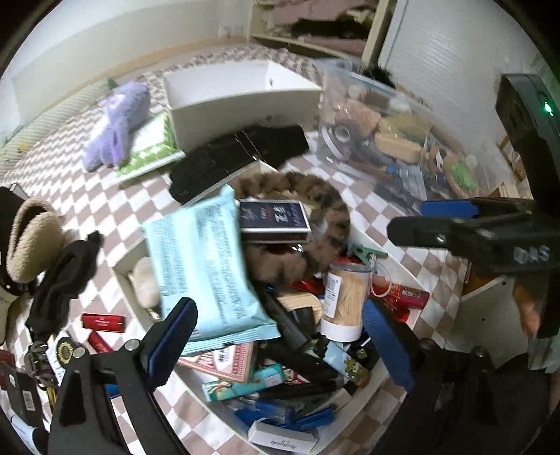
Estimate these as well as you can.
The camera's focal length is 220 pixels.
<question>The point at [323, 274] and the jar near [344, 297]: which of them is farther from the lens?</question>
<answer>point at [323, 274]</answer>
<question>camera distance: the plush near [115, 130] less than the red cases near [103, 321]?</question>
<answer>No.</answer>
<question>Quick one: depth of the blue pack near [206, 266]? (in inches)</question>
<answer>7.0</answer>
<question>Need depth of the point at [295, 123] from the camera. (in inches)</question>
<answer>16.6</answer>
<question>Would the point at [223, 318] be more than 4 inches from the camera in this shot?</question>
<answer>Yes.</answer>
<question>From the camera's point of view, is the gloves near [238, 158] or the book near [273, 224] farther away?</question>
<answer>gloves</answer>
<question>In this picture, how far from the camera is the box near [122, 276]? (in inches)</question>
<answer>8.7</answer>
